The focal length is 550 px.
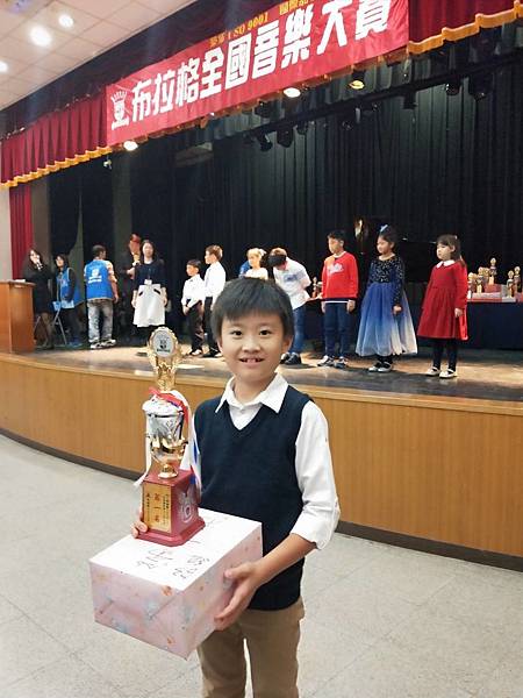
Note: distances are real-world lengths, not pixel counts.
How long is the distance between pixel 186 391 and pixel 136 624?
231 cm

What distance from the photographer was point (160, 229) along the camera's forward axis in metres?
8.05

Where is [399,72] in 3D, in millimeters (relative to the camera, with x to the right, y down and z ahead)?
(1201, -2407, 4828)

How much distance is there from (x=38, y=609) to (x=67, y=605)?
93 millimetres

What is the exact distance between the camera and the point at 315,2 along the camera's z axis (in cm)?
323

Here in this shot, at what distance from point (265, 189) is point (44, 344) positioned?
144 inches

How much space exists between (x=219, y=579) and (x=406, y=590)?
143cm

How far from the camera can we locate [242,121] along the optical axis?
6.25m

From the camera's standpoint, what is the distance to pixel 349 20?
306 centimetres

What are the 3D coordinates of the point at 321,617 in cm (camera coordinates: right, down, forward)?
(19, 87, 179)

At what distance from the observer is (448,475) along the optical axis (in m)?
2.21

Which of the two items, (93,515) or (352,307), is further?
(352,307)

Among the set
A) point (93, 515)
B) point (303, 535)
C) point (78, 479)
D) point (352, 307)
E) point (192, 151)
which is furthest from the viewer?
point (192, 151)

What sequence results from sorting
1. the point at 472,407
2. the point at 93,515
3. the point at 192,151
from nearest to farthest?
the point at 472,407
the point at 93,515
the point at 192,151

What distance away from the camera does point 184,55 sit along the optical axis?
407cm

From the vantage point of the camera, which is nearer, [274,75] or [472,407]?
[472,407]

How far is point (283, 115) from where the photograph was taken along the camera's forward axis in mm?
6090

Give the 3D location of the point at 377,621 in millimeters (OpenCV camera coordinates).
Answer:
(367, 865, 1757)

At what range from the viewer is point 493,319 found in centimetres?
544

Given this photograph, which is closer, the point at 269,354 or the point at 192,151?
the point at 269,354

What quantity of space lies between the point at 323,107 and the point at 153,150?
2994 mm

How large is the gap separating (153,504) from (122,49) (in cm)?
523

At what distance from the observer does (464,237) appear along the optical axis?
6086mm
